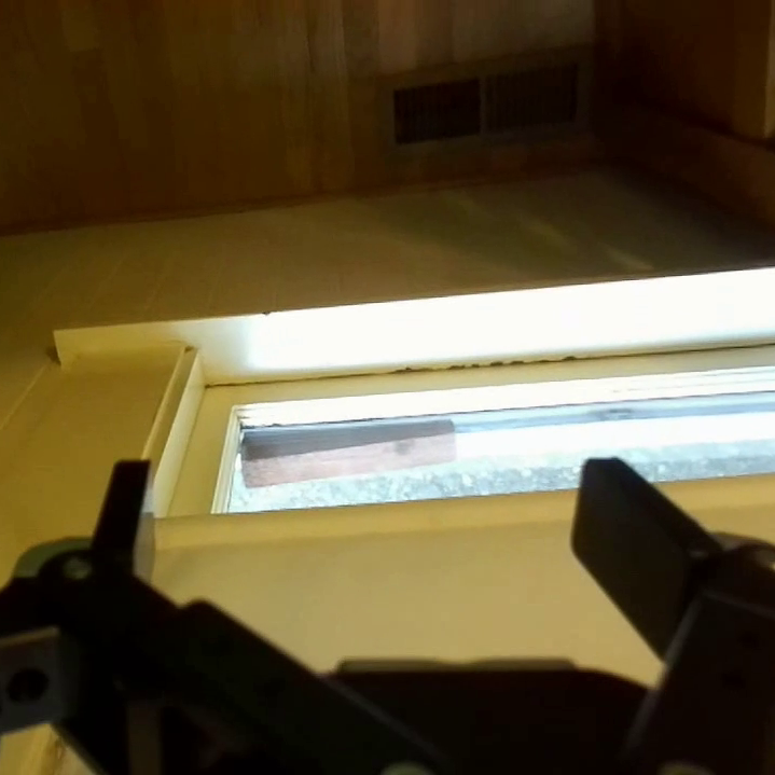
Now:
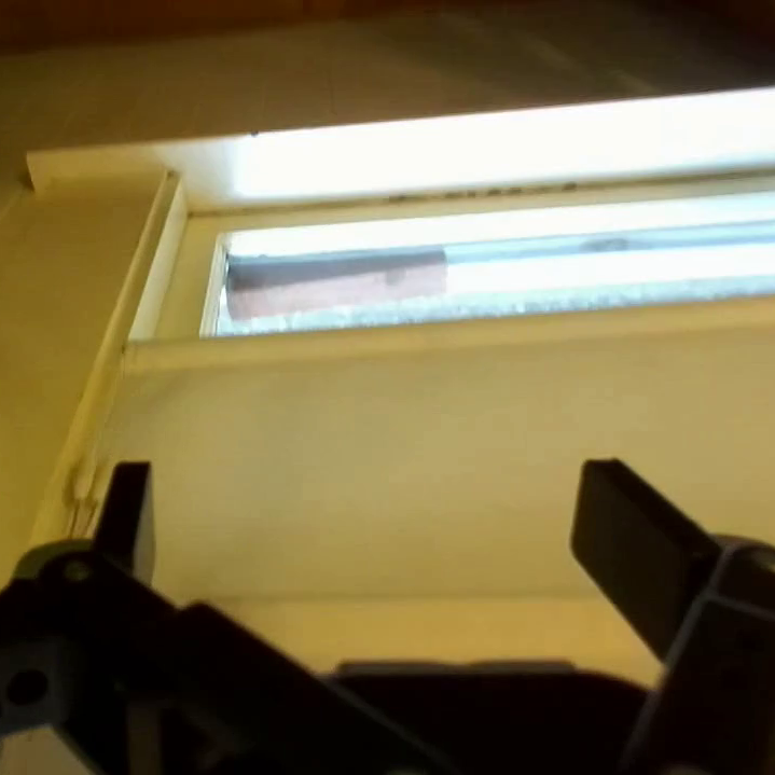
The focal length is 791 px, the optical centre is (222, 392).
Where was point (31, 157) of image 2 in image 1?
[58, 334]
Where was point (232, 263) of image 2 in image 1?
[246, 432]
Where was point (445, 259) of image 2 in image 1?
[453, 428]
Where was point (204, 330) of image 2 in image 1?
[216, 503]
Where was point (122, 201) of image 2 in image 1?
[142, 374]
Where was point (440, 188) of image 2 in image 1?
[446, 360]
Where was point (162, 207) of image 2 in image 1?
[179, 380]
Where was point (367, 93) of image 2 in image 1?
[374, 271]
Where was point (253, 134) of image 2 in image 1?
[266, 313]
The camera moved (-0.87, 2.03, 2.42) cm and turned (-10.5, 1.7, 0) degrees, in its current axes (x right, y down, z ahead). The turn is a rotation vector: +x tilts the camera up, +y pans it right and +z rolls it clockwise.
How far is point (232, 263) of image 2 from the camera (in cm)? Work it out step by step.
Match in image 1: (246, 432)
Lens distortion: small
With the camera's turn undone = (246, 432) rotated by (10.5, -1.7, 0) degrees = (223, 286)
Shift in y = 286 - 263 = 23 px
Pixels from centre = 286 - 392 = -106 px
Depth = (focal length × move down - pixels from centre × move ahead) / shift = (791 × 2.03 - (-106) × 2.42) / 23 = (1605.73 - (-256.52)) / 23 = 1862.25 / 23 = 81.0 cm
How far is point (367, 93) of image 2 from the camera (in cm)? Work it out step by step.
Match in image 1: (374, 271)
Lens distortion: small
With the camera's turn undone = (374, 271) rotated by (10.5, -1.7, 0) degrees = (356, 118)
Shift in y = 118 - 93 = 25 px
Pixels from centre = 118 - 392 = -274 px
Depth = (focal length × move down - pixels from centre × move ahead) / shift = (791 × 2.03 - (-274) × 2.42) / 25 = (1605.73 - (-663.08)) / 25 = 2268.81 / 25 = 90.8 cm
